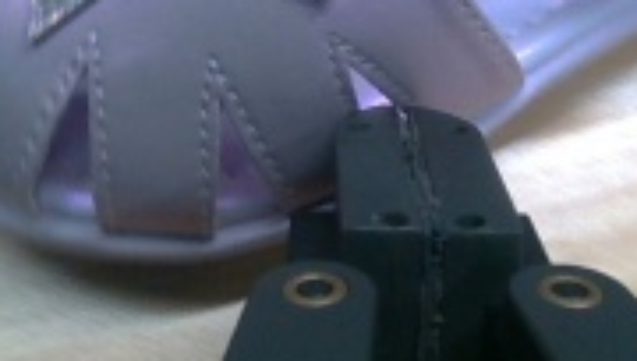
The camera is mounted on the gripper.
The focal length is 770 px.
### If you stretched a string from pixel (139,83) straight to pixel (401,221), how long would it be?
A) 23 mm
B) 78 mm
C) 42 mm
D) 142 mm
C)

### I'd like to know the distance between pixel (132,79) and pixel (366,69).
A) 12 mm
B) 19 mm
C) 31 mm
C)

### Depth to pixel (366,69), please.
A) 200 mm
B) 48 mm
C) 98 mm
C)

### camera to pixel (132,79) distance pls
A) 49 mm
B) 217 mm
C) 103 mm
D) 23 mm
C)

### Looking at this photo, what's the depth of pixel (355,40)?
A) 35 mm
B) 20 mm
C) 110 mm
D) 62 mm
C)

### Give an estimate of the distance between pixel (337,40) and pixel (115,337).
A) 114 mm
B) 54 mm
B)

